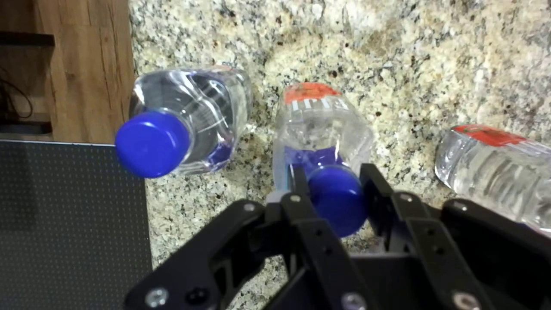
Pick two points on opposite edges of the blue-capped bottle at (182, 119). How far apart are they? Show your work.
Actual size: about 6.0 cm
Opposite edges: (179, 69), (187, 173)
Size in pixels = sqrt((187 - 179)^2 + (173 - 69)^2) = 104 px
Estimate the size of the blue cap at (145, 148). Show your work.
Actual size: about 3.3 cm
Opposite edges: (122, 165), (181, 122)
Size in pixels = sqrt((181 - 122)^2 + (165 - 122)^2) = 73 px
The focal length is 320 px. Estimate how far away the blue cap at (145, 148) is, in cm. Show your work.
Distance from the camera = focal length * actual size / size in pixels = 320 * 3.3 / 73 = 14.5 cm
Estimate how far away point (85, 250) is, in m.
1.39
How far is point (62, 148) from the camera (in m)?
1.25
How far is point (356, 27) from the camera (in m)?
0.29
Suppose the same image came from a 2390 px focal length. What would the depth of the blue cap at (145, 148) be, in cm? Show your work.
Distance from the camera = focal length * actual size / size in pixels = 2390 * 3.3 / 73 = 108.0 cm
